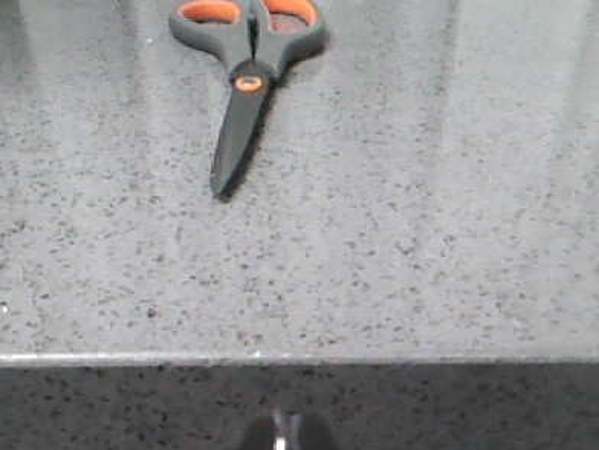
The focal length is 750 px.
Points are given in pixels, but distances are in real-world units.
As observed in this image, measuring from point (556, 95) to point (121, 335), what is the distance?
227 mm

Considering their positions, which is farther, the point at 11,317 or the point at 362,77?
the point at 362,77

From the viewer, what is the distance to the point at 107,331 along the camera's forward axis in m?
0.20

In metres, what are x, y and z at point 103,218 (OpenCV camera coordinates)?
(-0.065, -0.002, 0.249)

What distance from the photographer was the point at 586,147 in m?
0.29

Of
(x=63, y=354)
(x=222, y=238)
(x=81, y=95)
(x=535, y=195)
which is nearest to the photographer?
(x=63, y=354)

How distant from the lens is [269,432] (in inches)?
4.12

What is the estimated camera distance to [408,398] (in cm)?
20.2

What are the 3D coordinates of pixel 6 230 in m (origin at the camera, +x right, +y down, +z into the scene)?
(-0.095, 0.002, 0.242)

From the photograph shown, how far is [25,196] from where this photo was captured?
10.20 inches

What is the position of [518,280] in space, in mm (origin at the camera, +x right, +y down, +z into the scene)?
(65, 17, 224)

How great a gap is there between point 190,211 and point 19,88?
0.431 feet

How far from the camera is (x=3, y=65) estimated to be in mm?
355

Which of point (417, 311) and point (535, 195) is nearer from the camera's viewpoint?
point (417, 311)

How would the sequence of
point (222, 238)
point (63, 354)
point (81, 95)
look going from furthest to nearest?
point (81, 95) > point (222, 238) > point (63, 354)

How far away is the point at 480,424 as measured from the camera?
207mm

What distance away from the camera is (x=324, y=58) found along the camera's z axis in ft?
1.21

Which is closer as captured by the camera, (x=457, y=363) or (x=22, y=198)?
(x=457, y=363)

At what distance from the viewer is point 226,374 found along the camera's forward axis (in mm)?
196

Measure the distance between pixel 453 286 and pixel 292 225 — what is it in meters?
0.06

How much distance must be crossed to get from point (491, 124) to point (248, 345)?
0.534 ft

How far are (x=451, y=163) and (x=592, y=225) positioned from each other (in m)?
0.06

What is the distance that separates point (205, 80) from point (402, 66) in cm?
9.4
